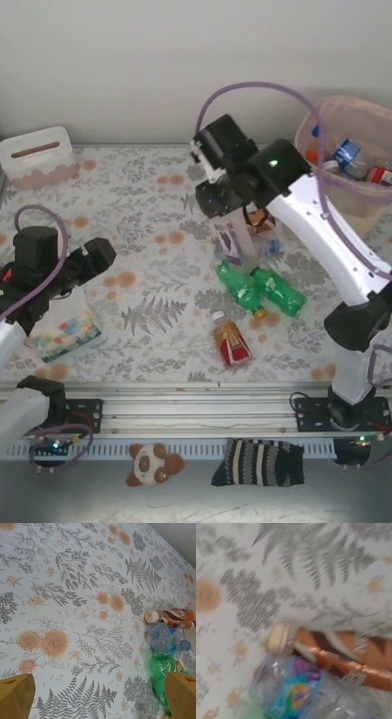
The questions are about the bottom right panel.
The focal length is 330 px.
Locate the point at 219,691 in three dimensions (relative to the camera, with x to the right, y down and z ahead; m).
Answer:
(-0.086, 0.082, 0.371)

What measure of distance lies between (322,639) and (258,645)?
0.077 meters

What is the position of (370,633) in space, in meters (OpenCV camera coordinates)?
(0.093, 0.017, 0.425)

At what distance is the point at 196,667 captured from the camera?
0.370m

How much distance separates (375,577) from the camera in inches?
17.39

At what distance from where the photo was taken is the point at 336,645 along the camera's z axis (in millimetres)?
360

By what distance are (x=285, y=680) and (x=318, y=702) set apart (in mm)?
43

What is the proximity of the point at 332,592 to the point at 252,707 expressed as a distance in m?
0.172

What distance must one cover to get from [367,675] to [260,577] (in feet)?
0.560

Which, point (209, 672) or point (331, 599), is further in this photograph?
point (331, 599)

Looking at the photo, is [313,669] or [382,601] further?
[382,601]

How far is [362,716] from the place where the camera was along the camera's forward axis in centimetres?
37.2

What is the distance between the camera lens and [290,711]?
33.3 centimetres

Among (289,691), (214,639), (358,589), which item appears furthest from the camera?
(358,589)

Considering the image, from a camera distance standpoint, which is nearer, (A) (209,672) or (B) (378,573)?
(A) (209,672)

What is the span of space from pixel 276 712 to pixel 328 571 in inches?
7.59

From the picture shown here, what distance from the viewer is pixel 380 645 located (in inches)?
14.25

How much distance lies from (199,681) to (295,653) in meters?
0.115

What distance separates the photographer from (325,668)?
367 millimetres

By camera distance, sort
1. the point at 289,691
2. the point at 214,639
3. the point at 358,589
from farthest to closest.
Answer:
the point at 358,589 > the point at 214,639 > the point at 289,691

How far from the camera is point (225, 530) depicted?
16.19 inches

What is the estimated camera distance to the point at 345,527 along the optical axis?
447 millimetres

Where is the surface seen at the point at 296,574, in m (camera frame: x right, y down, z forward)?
(0.003, -0.057, 0.420)
